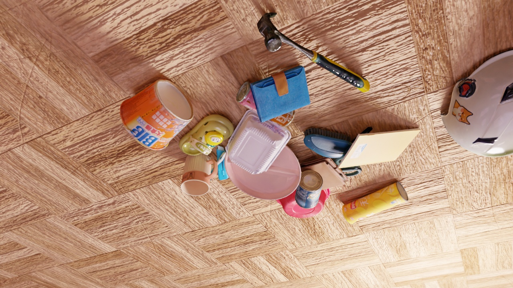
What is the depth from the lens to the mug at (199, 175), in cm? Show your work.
Edges: (199, 154), (199, 196)
Real size across the view ≈ 12.2 cm
Size in the image = 196 - 154 = 42 px
Focal length ≈ 370 px
Distance from the camera = focal length · real size / size in the image = 370 · 12.2 / 42 = 107.5 cm
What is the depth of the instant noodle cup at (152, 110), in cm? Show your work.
Edges: (130, 134), (186, 95)
Real size across the view ≈ 16.3 cm
Size in the image = √((186 - 130)² + (134 - 95)²) = 68 px
Distance from the camera = focal length · real size / size in the image = 370 · 16.3 / 68 = 88.7 cm
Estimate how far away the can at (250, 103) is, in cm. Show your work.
Edges: (239, 88), (291, 122)
Real size across the view ≈ 15.3 cm
Size in the image = √((291 - 239)² + (122 - 88)²) = 62 px
Distance from the camera = focal length · real size / size in the image = 370 · 15.3 / 62 = 91.3 cm
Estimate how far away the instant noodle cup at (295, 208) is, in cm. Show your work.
Edges: (277, 200), (328, 197)
Real size across the view ≈ 17.4 cm
Size in the image = √((328 - 277)² + (200 - 197)²) = 51 px
Distance from the camera = focal length · real size / size in the image = 370 · 17.4 / 51 = 126.2 cm
